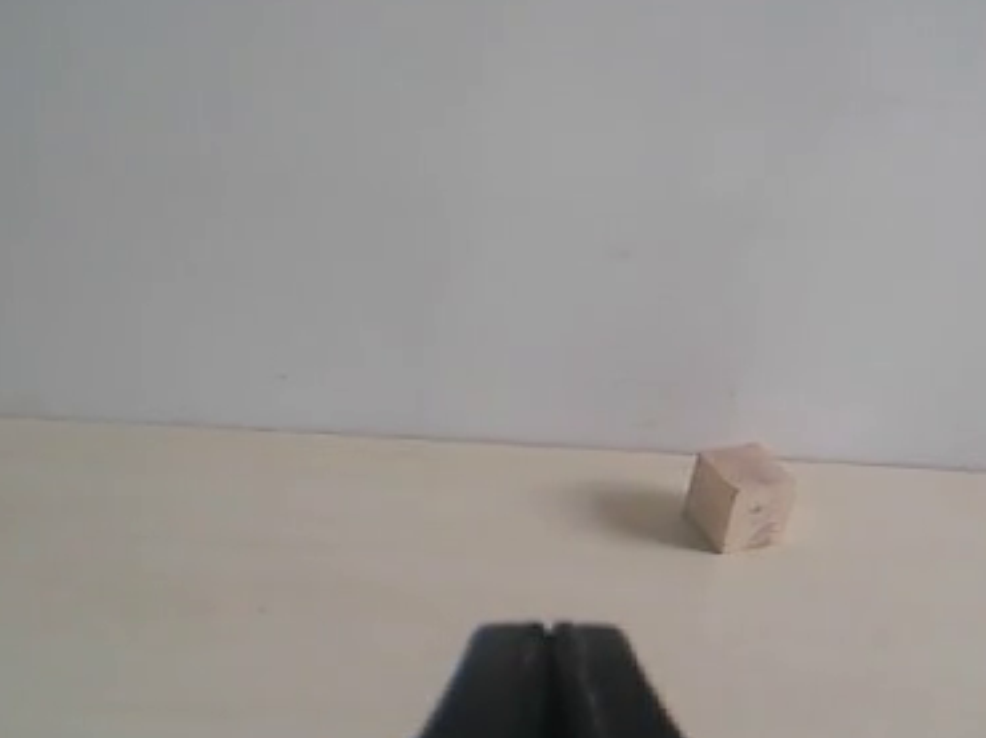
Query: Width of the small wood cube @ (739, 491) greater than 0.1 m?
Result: No
